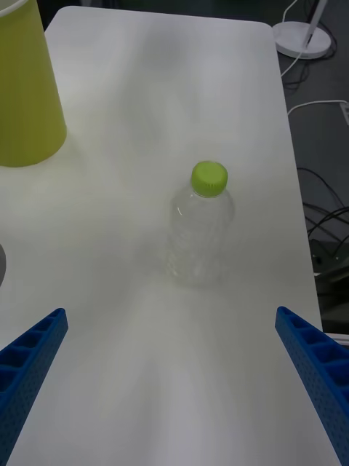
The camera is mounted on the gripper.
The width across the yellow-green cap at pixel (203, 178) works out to 3.0 cm.
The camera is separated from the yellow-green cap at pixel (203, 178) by 23.9 cm.
